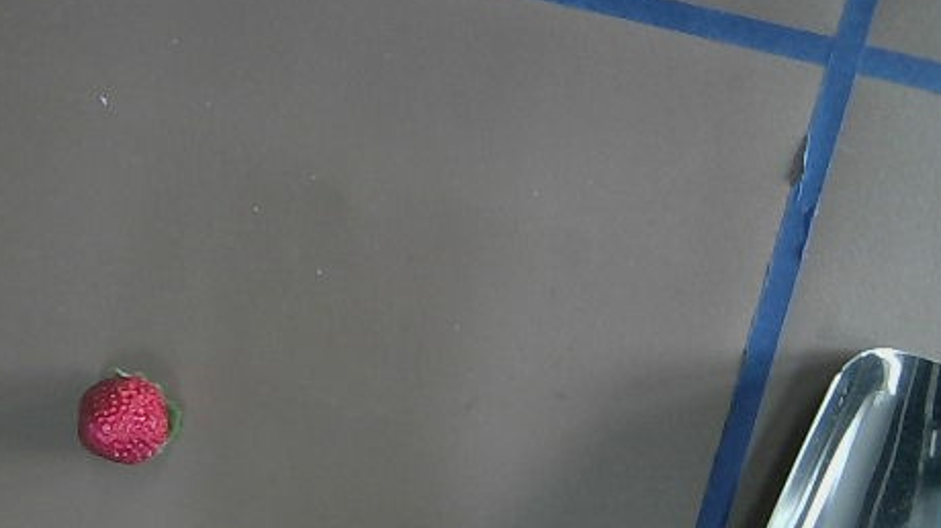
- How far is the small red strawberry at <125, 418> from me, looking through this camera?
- 33.0 cm
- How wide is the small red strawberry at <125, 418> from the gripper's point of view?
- 3.4 cm
